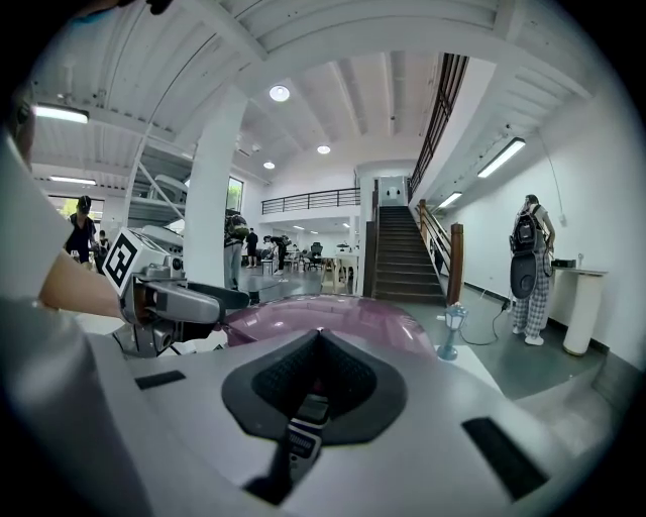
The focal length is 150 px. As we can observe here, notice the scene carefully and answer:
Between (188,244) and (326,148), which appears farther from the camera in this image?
(326,148)

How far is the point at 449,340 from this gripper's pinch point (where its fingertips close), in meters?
0.562

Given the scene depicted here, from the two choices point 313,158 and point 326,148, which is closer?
point 326,148

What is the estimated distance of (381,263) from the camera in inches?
125.83

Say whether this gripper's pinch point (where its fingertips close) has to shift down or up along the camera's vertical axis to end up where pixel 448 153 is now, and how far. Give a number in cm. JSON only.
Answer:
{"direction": "up", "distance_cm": 166.5}

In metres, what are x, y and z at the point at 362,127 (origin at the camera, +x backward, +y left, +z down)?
(-5.564, -1.828, -5.759)

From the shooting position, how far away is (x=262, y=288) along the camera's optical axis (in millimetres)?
3344

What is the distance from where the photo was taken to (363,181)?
245.9 cm

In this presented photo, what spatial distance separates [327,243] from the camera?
810.9 centimetres

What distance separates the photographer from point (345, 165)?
6.647 m

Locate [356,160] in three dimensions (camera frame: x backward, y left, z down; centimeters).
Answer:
(-643.0, -163.2, -451.6)

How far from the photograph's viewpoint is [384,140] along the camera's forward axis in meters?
5.831

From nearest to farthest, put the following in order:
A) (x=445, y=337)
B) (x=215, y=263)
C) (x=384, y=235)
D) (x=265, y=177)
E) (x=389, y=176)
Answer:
(x=215, y=263)
(x=445, y=337)
(x=384, y=235)
(x=389, y=176)
(x=265, y=177)

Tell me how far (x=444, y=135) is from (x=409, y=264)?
8.124 ft

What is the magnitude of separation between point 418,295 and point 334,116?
6.980 metres

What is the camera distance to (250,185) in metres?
7.559

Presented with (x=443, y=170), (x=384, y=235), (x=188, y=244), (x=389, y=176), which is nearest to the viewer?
(x=188, y=244)

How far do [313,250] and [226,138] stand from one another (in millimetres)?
5182

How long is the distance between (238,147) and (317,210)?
15.453 feet

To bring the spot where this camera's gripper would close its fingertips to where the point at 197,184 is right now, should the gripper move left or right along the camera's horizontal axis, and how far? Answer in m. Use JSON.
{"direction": "left", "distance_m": 0.929}

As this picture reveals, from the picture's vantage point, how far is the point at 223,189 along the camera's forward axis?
3.468 ft

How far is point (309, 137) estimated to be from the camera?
616.6cm

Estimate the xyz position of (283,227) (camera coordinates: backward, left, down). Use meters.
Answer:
(-8.553, 2.250, -1.612)

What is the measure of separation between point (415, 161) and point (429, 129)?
3.657 m

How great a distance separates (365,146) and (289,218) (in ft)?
16.986

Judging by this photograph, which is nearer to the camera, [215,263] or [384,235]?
[215,263]

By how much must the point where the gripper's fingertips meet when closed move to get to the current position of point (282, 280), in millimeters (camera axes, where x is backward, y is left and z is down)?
(-4156, 1142, 651)
